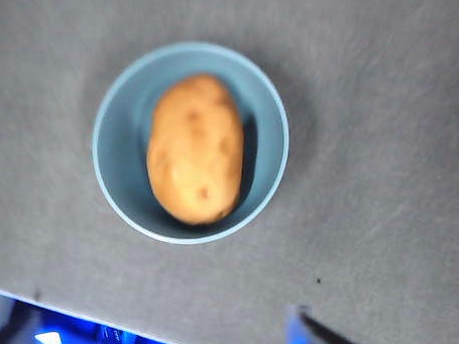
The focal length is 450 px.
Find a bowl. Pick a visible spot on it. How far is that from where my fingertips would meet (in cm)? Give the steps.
Where the fingertips would meet: at (168, 322), depth ≈ 13.4 cm
Bowl: at (115, 145), depth ≈ 30.3 cm
Ahead = object depth − fingertip depth = 30.3 − 13.4 = 16.9 cm
Right of the fingertips ≈ -3.5 cm
Down from the fingertips ≈ -8.5 cm
Distance = √(ahead² + right² + down²) = √(16.9² + (-3.5)² + (-8.5)²) = 19.2 cm
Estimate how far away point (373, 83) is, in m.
0.313
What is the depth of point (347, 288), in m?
0.312
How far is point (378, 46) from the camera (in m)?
0.313
